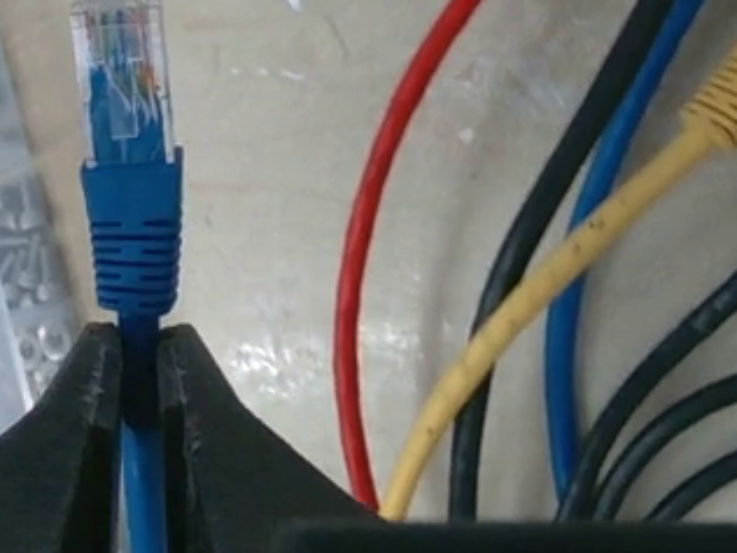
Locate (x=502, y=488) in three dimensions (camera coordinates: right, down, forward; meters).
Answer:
(0.029, 0.049, 0.249)

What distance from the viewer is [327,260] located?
10.34 inches

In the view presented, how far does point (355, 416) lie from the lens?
9.43 inches

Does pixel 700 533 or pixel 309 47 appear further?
pixel 309 47

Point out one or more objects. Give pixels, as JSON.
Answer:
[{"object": "blue network cable", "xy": [127, 222]}]

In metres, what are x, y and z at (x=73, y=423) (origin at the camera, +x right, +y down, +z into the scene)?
(-0.029, 0.015, 0.098)

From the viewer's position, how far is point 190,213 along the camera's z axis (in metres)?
0.28

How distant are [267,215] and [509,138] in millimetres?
67

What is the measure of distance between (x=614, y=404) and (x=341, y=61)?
4.00 inches

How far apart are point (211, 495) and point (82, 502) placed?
11 millimetres

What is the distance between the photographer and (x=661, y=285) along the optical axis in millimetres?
227

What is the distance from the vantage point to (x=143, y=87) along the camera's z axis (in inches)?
4.98

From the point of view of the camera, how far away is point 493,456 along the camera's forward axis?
0.25 metres

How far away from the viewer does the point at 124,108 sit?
4.99 inches

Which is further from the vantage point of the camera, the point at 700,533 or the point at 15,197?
the point at 15,197

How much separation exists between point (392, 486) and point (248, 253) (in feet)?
0.26

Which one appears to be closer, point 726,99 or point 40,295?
point 726,99

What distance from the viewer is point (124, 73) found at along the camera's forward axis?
125 mm
